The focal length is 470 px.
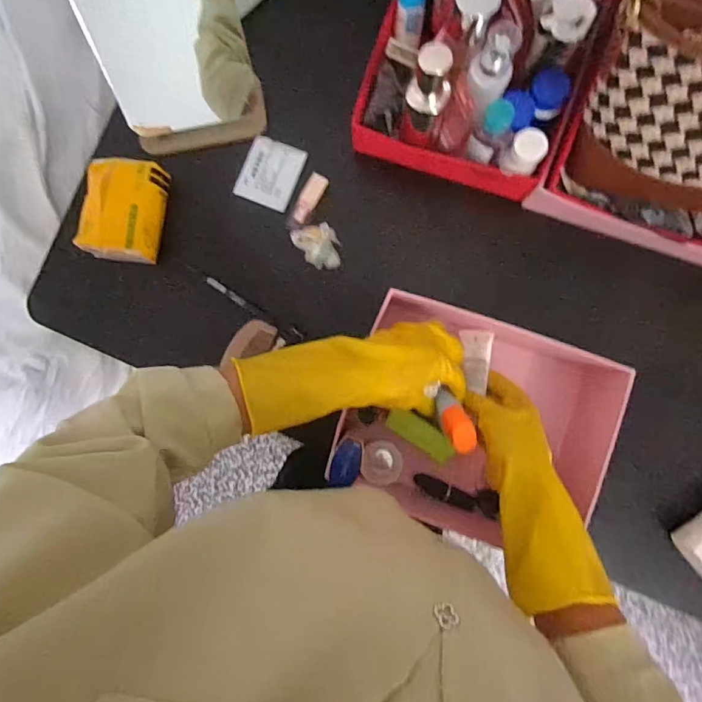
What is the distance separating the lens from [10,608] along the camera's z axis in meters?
0.188

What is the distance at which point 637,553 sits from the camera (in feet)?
1.846

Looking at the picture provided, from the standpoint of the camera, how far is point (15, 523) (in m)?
0.202

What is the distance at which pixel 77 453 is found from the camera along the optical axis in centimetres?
26.4

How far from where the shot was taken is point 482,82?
476 millimetres

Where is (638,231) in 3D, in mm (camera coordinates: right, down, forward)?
(308, -131, 511)

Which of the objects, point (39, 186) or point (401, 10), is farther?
point (39, 186)

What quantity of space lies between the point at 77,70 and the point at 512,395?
2.427 feet

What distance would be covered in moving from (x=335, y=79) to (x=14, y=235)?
0.547 metres

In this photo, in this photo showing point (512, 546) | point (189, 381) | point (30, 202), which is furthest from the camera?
point (30, 202)

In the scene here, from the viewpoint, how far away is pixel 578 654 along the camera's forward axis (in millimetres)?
356

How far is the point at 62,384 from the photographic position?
82.5cm

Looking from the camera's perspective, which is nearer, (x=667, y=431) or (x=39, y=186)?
(x=667, y=431)

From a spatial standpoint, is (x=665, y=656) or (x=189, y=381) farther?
(x=665, y=656)

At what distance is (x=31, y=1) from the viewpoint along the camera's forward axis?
0.603 meters

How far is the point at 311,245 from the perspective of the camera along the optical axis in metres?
0.565

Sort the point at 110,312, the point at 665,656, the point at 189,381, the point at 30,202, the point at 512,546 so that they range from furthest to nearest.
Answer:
the point at 665,656
the point at 30,202
the point at 110,312
the point at 512,546
the point at 189,381

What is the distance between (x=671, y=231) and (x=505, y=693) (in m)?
0.495

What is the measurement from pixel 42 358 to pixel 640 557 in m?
0.913

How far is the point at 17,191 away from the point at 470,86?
2.166ft

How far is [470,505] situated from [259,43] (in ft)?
2.249

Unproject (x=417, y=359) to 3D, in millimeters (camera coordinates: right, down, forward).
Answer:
(59, 6, 425)

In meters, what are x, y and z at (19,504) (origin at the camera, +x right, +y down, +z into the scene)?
(-0.151, 0.069, 0.209)
